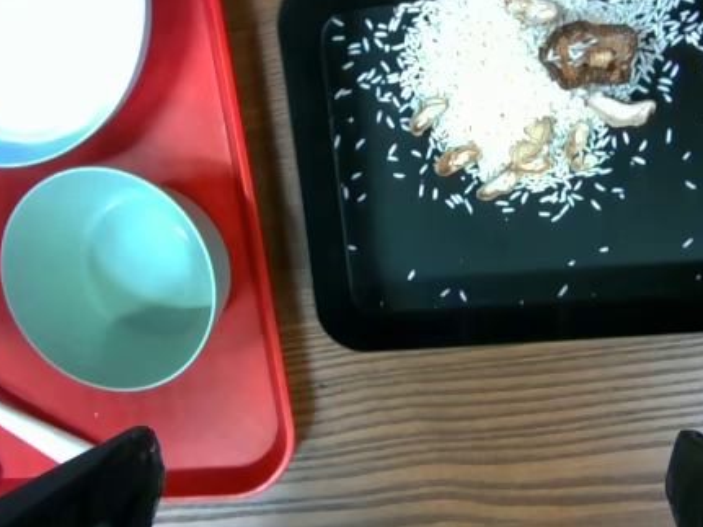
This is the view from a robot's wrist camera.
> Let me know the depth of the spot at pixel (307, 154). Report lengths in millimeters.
270 mm
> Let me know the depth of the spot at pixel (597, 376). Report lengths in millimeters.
291 mm
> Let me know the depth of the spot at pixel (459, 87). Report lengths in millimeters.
270 mm
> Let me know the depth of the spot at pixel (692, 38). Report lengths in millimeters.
242 mm
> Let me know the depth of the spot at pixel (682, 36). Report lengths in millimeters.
243 mm
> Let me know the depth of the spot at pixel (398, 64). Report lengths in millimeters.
277 mm
